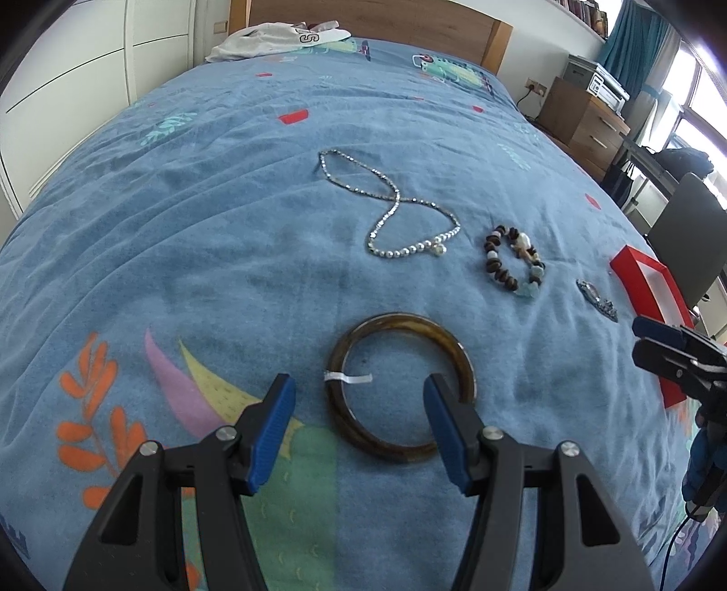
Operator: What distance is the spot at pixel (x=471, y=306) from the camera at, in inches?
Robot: 6.4 inches.
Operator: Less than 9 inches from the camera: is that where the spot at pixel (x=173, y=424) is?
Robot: Yes.
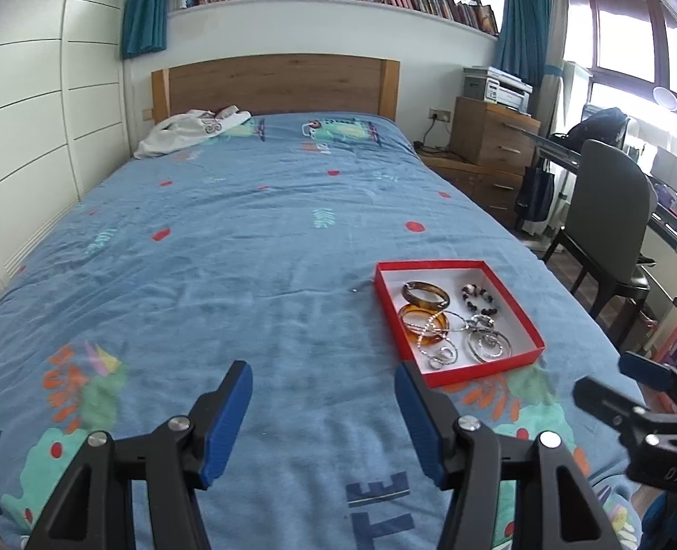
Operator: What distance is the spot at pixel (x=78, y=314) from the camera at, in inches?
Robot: 13.4 inches.
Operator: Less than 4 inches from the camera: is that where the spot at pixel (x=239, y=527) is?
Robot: No.
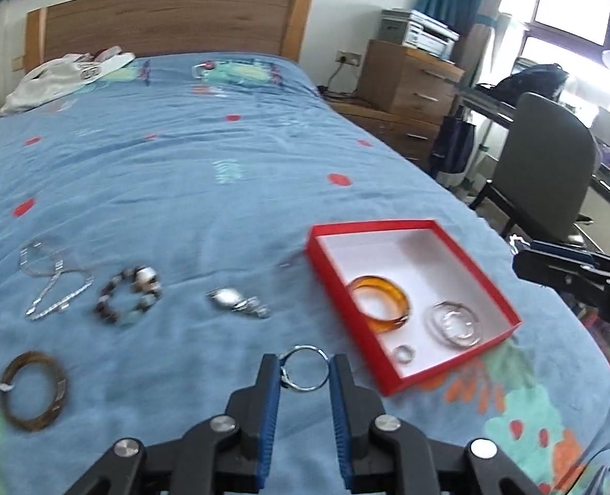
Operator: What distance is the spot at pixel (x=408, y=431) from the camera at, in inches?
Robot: 2.6 inches.
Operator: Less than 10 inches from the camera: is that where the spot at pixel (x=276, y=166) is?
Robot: No.
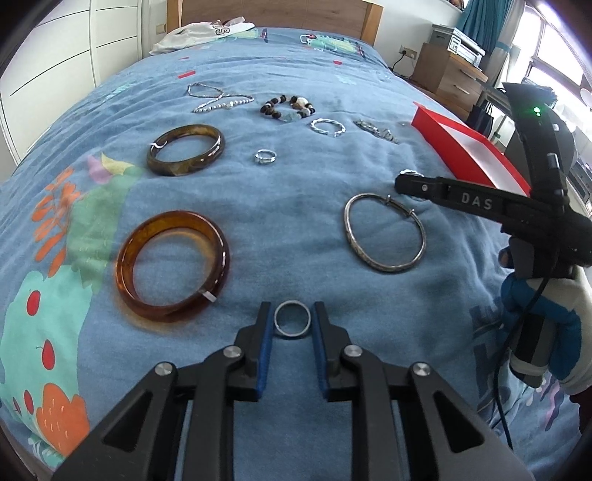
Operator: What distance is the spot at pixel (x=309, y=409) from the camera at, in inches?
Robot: 3.6 inches.
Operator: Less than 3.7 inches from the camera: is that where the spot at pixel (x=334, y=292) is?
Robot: No.
